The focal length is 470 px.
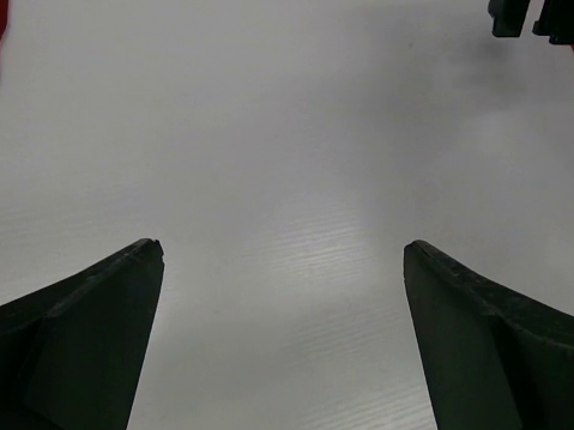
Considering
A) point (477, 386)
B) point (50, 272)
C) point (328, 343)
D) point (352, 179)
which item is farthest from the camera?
point (352, 179)

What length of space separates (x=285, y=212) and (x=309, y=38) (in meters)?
0.166

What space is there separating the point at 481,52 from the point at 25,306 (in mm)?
482

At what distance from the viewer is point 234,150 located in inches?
15.13

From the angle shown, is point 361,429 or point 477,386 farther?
point 361,429

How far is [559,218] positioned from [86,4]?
46.6 cm

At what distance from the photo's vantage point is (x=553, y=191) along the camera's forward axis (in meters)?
0.446

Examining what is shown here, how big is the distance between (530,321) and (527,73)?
1.545 feet

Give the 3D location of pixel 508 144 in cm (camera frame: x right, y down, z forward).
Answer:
(21.6, -6.9, 44.6)

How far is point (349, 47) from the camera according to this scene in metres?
0.430

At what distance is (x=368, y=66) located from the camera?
0.430m

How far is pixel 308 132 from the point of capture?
402 mm

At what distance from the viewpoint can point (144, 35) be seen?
0.388m

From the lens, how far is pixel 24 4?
1.221ft

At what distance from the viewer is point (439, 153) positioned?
1.400 feet

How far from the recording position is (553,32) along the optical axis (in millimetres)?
337

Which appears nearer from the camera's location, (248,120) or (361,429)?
(361,429)

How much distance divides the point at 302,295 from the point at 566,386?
31.5cm

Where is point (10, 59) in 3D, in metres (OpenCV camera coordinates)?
(-0.214, -0.120, 0.361)

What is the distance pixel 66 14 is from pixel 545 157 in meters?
0.455

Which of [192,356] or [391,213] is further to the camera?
[391,213]

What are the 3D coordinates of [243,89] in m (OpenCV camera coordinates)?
(-0.037, -0.108, 0.398)

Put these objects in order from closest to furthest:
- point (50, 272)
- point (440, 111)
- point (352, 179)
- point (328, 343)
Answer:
1. point (50, 272)
2. point (328, 343)
3. point (352, 179)
4. point (440, 111)
